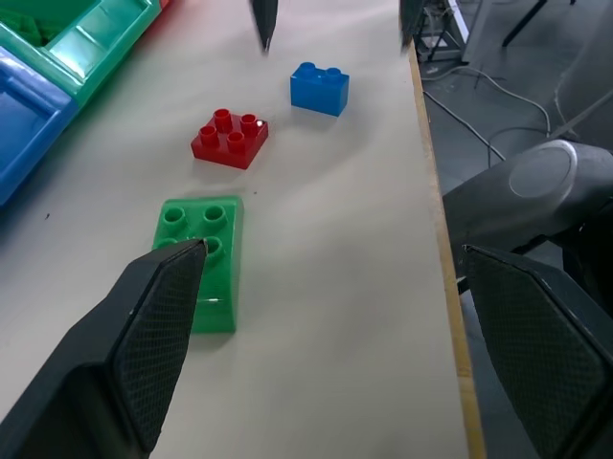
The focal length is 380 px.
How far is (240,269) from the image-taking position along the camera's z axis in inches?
6.87

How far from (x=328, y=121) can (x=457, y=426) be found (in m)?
0.176

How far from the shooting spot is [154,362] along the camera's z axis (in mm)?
68

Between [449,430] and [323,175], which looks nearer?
[449,430]

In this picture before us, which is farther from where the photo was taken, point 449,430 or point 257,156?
point 257,156

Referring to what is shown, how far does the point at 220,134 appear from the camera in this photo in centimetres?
20.7

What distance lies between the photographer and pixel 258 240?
7.26 inches

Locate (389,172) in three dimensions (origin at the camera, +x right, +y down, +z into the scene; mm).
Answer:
(46, -32, 209)

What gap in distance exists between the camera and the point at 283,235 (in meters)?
0.186

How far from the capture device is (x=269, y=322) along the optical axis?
0.515 feet

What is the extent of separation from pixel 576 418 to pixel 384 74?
0.814 ft

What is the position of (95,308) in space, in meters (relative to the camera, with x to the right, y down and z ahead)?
(-0.036, 0.013, 0.064)

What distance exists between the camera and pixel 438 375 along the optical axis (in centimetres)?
14.3

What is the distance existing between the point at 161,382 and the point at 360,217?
0.448ft

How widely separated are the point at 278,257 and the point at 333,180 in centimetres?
5.7

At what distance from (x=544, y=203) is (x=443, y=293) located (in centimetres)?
23.7

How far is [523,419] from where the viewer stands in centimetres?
7.4

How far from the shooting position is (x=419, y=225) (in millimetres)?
187

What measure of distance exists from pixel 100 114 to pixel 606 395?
10.92 inches

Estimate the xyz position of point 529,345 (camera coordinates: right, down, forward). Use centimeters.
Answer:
(4.3, 2.2, 7.2)

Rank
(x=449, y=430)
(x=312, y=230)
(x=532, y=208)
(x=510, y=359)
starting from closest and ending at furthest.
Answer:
1. (x=510, y=359)
2. (x=449, y=430)
3. (x=312, y=230)
4. (x=532, y=208)

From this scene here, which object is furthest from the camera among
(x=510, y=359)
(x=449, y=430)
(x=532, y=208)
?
(x=532, y=208)

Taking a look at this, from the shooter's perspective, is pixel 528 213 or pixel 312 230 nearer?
pixel 312 230
